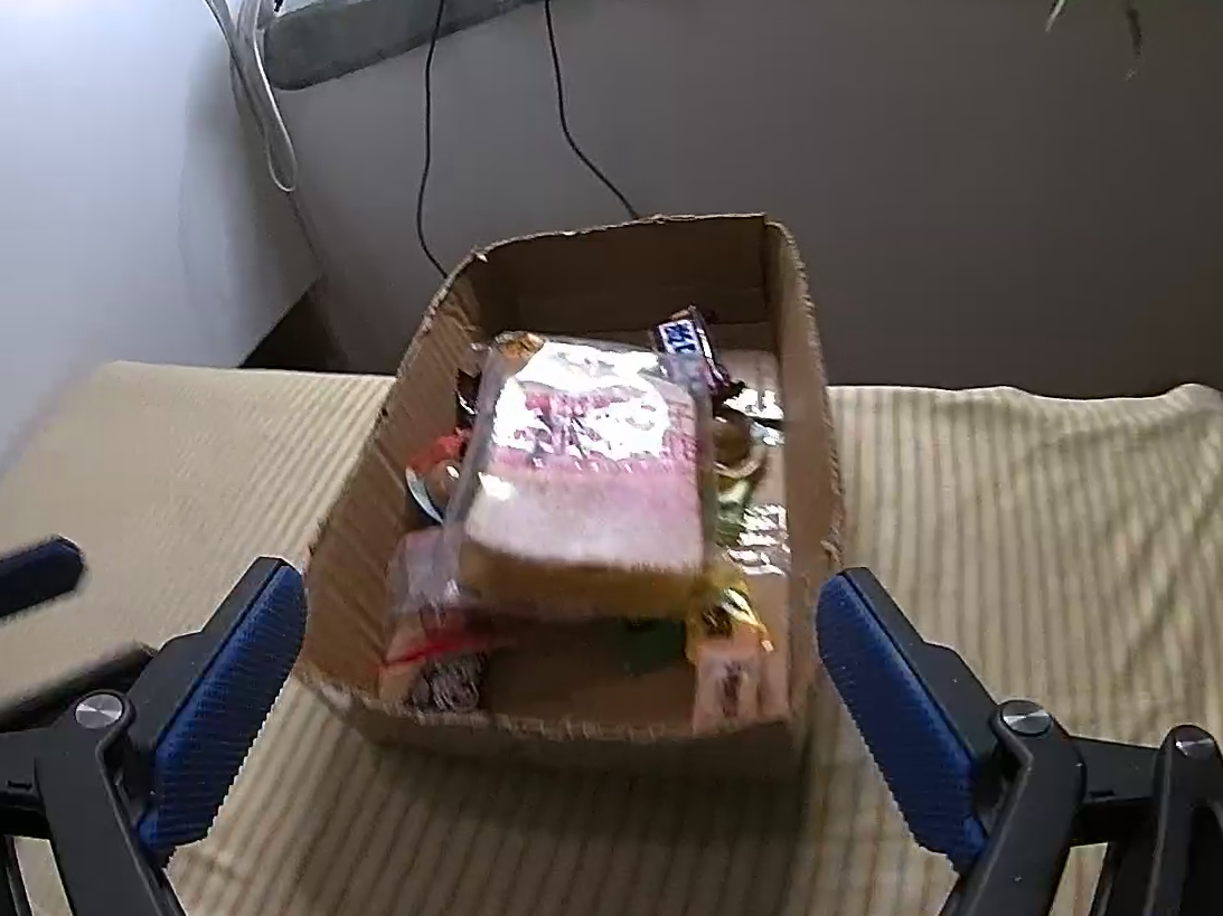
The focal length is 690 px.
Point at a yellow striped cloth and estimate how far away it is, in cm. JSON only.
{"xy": [1043, 527], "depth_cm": 22.8}
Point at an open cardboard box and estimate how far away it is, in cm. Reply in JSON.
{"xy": [574, 733], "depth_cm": 16.7}
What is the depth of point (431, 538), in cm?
25.3
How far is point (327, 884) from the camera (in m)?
0.18
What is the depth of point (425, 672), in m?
0.22
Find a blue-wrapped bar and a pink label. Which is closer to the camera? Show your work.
Blue-wrapped bar: pixel (692, 347), depth ≈ 30.5 cm
Pink label: pixel (595, 427), depth ≈ 24.5 cm
Comparison: 24.5 < 30.5
Closer to the camera: pink label
